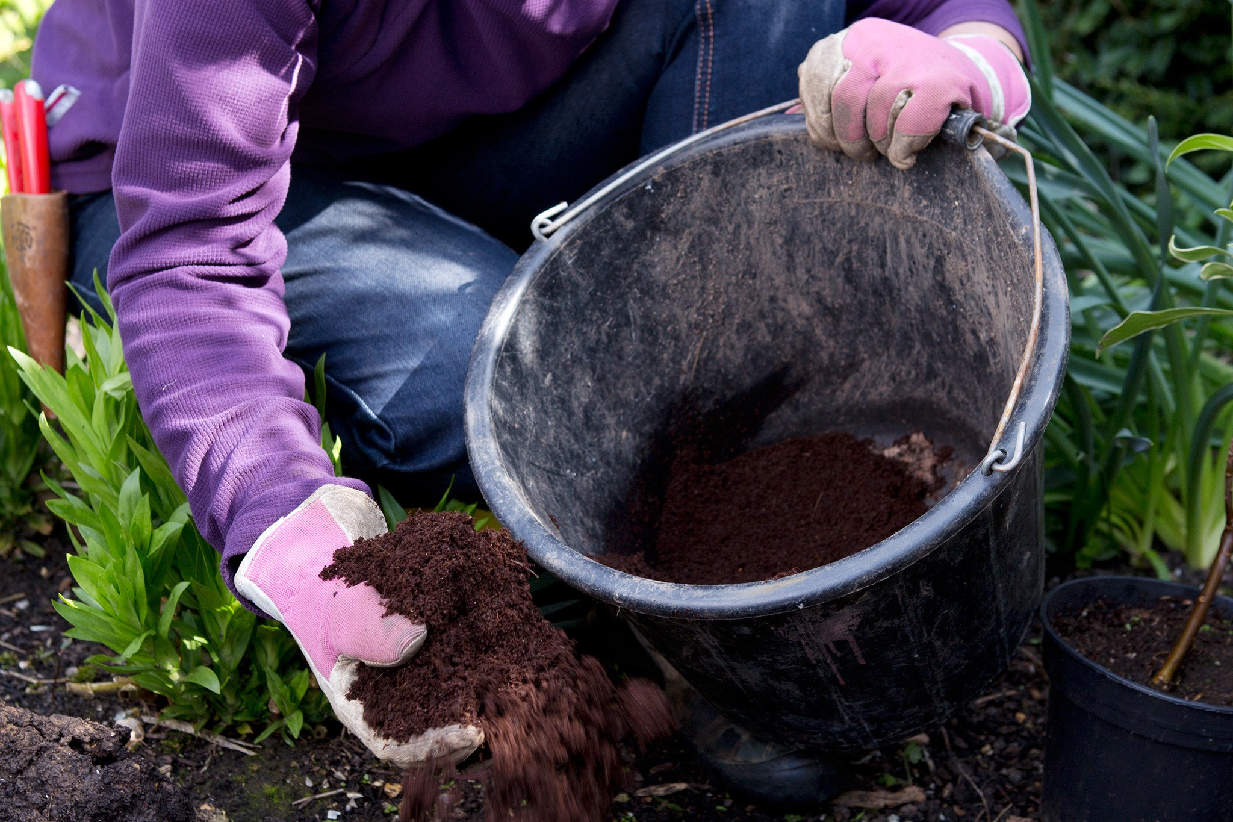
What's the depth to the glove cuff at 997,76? 85.7 cm
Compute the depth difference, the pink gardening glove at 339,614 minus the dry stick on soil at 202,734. -17.6 cm
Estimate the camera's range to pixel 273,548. 70.9 cm
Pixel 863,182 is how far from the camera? 86.1 cm
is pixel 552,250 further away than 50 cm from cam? Yep
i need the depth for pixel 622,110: 98.9 cm
